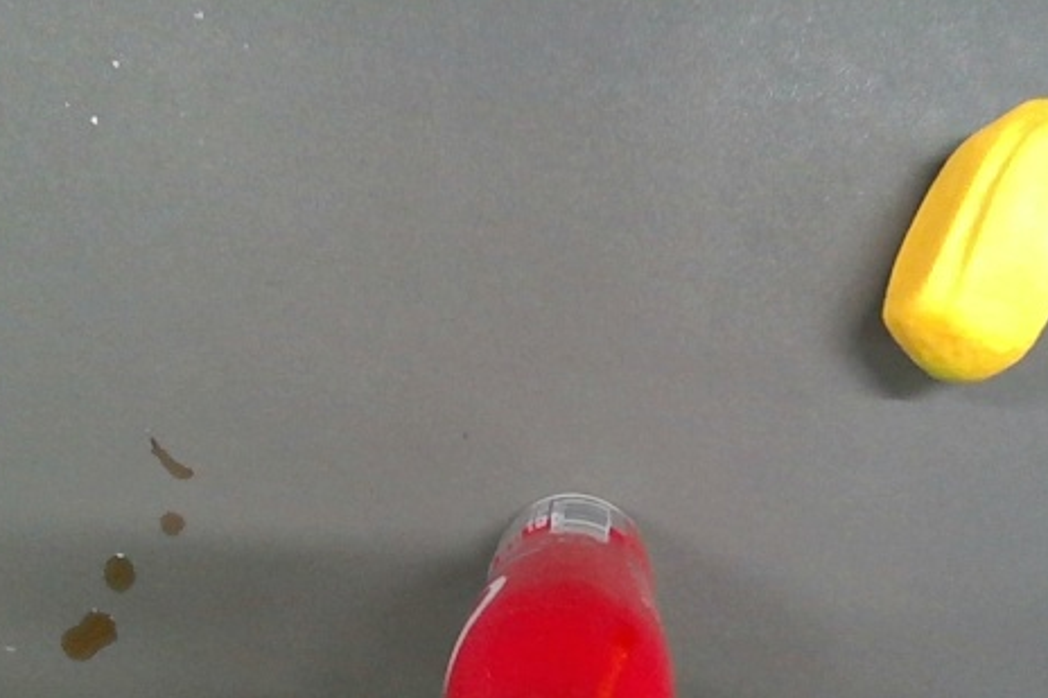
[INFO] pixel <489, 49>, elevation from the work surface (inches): 0.0
